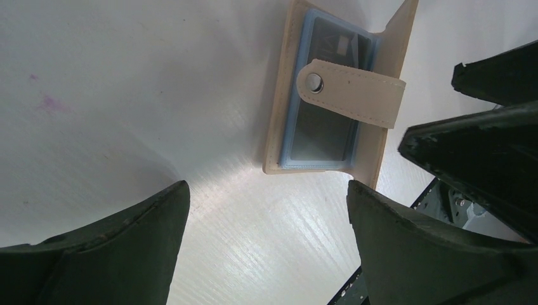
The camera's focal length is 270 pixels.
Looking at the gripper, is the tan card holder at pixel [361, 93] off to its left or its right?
right
